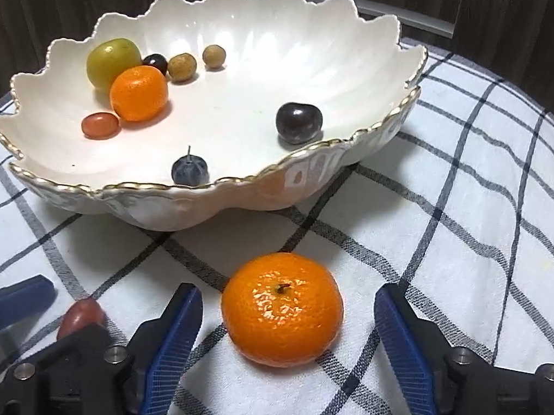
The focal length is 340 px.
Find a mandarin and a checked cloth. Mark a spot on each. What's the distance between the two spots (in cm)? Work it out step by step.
Mandarin: at (282, 309), depth: about 10.9 cm
Checked cloth: at (474, 204), depth: about 18.1 cm
Offset across the image: about 11.9 cm
Depth offset = 18.1 - 10.9 = 7.2 cm
Total distance = sqrt(offset across the image^2 + depth offset^2) = sqrt(11.9^2 + 7.2^2) = 13.9 cm
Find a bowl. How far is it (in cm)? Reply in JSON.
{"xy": [229, 179], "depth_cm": 11.5}
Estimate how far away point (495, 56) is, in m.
0.57
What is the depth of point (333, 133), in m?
0.21
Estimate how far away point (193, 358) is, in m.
0.13
